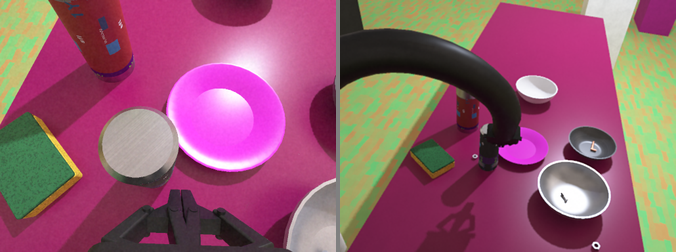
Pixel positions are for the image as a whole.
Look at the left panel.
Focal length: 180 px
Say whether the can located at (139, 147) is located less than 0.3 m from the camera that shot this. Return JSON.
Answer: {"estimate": true}
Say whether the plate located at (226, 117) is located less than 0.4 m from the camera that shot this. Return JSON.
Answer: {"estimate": true}
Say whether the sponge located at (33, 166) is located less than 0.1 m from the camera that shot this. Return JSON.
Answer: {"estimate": false}
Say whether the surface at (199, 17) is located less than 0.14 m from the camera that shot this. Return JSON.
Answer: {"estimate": false}
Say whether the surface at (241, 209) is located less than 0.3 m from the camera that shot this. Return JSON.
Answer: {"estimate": true}
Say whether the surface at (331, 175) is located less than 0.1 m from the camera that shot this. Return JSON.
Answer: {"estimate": false}
